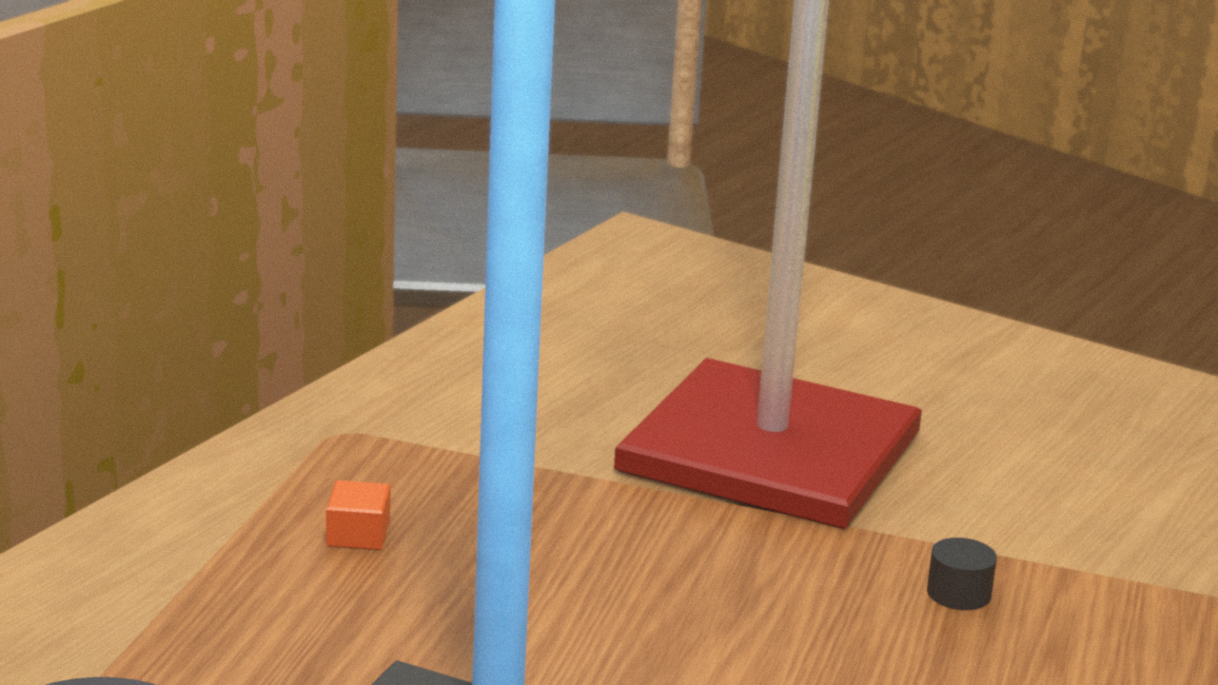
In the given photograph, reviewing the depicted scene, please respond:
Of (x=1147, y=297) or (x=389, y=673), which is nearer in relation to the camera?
(x=389, y=673)

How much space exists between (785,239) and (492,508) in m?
0.293

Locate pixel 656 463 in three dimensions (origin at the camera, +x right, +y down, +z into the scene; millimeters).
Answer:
(22, 56, 1069)

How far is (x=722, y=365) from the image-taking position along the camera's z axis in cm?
115.7

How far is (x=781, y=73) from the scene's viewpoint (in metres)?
4.667

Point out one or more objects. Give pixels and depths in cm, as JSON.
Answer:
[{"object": "block", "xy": [358, 515], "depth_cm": 99.6}]

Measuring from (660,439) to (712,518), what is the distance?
0.054 m

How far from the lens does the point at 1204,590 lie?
1.013m

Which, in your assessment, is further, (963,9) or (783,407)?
(963,9)

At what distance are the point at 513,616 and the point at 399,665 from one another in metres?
0.088

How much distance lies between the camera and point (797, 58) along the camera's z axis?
1018 mm

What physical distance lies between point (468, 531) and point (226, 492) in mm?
114

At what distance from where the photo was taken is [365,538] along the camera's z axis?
100.1cm

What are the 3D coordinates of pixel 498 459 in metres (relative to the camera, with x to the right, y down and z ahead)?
(-0.038, 0.040, 0.799)

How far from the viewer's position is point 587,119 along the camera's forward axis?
2.817m

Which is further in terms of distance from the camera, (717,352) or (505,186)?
(717,352)

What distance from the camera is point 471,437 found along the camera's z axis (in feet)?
3.635

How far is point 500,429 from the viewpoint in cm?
79.4
